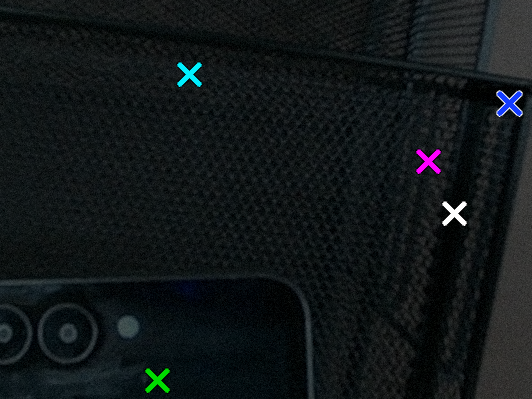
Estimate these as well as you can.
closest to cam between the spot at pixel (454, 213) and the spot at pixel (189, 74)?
spot at pixel (454, 213)
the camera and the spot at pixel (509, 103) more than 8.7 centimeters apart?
yes
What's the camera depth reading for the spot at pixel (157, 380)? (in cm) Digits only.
13.9
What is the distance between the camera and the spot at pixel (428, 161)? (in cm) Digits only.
22.4
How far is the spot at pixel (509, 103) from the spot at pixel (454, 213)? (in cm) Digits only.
4.0
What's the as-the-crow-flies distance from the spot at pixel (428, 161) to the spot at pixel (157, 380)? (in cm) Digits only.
12.2
